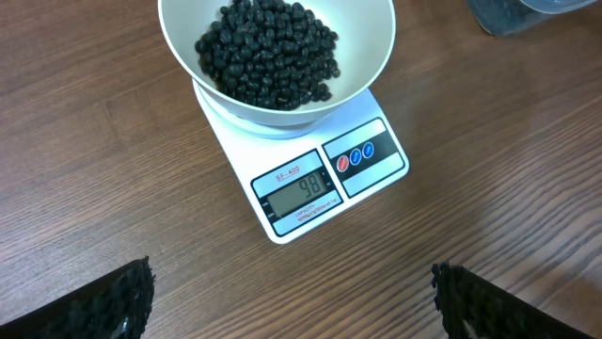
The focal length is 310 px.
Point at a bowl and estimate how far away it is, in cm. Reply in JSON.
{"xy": [360, 19], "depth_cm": 25.9}
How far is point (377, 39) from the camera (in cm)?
23.6
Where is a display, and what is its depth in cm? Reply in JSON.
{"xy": [308, 187], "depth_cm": 27.3}
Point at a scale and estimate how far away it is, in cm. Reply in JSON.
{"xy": [312, 166], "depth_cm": 27.6}
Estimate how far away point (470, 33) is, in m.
0.368
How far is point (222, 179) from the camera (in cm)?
28.2
